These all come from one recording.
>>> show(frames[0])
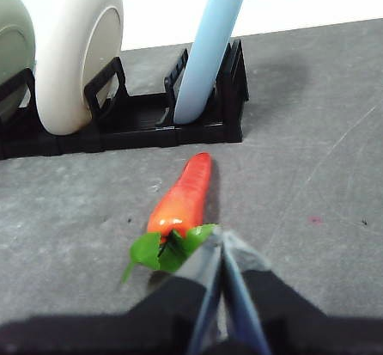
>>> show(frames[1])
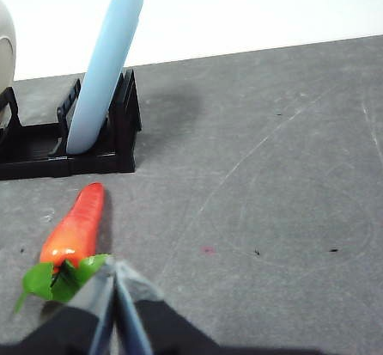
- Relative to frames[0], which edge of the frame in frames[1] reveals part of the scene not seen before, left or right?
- right
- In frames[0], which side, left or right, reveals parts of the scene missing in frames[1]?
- left
